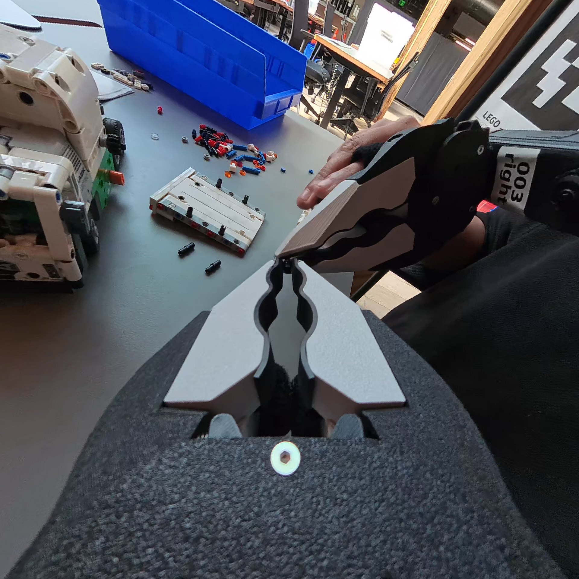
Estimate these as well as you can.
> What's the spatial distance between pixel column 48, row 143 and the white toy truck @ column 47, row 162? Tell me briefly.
roughly 20 mm
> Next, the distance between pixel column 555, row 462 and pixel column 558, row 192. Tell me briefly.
166 mm
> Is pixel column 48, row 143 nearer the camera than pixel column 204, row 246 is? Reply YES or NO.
YES
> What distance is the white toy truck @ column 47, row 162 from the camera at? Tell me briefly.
121 mm or so.
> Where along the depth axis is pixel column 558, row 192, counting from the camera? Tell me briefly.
127 mm, roughly.
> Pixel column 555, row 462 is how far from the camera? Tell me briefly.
Around 155 mm.
